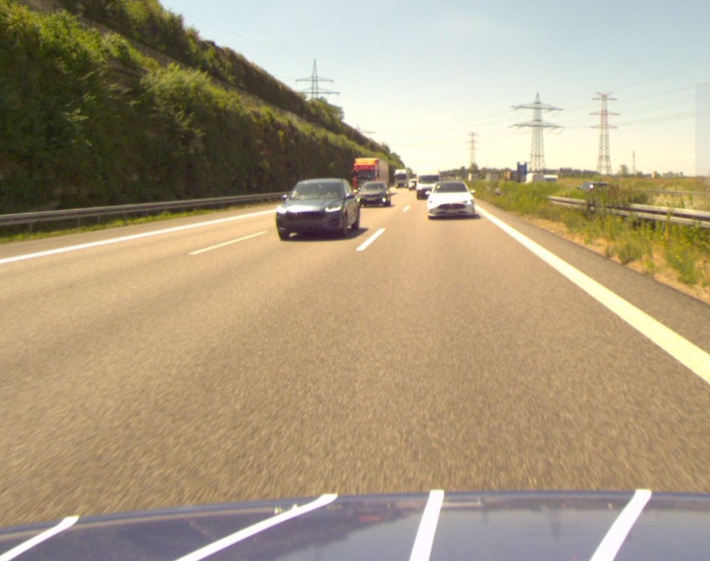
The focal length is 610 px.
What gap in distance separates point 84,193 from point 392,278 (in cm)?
2306

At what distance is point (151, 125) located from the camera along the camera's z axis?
35395mm

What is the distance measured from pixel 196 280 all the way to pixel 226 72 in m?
59.0

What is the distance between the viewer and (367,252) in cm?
1419

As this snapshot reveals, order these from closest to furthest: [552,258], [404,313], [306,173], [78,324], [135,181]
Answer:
1. [404,313]
2. [78,324]
3. [552,258]
4. [135,181]
5. [306,173]

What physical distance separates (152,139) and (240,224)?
13.8 m

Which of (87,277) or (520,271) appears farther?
(87,277)

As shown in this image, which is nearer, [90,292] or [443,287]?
[443,287]

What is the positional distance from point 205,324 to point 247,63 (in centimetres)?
7320

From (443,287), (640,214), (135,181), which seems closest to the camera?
(443,287)

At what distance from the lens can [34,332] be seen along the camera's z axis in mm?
7880

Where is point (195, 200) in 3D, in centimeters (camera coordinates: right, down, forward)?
(-950, -503, 3858)

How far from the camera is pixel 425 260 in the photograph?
12.4m

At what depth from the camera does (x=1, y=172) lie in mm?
24143

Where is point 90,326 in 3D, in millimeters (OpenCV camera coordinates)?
(-3094, 487, 7989)

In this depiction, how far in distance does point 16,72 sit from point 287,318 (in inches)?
914

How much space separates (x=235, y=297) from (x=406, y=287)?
2522 mm

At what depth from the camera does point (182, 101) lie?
133ft

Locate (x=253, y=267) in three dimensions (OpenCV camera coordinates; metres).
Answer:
(-1.90, -0.31, 12.46)

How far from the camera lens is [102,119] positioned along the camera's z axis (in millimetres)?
30355

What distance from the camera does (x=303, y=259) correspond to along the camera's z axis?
13279 millimetres

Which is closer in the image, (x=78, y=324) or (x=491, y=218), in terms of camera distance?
(x=78, y=324)

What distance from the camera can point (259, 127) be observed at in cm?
5713
